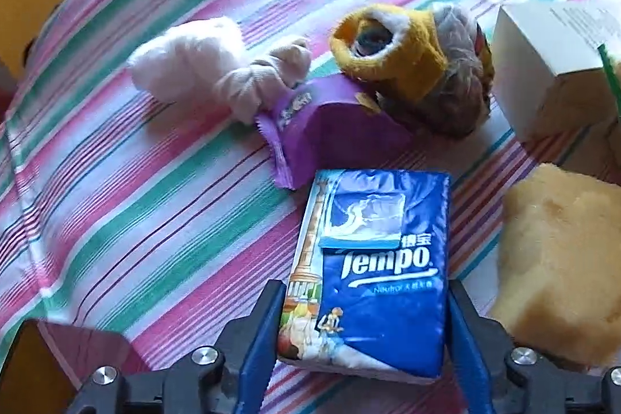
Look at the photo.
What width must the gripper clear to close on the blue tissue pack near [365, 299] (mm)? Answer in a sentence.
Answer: Measured across, the blue tissue pack near [365, 299] comes to 50 millimetres.
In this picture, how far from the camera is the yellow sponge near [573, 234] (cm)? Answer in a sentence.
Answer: The camera is separated from the yellow sponge near [573, 234] by 11 centimetres.
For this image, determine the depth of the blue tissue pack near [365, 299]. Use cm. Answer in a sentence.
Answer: From the viewpoint of this photo, the blue tissue pack near [365, 299] is 11 centimetres away.
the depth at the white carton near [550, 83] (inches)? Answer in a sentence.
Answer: From where the picture was taken, the white carton near [550, 83] is about 5 inches away.
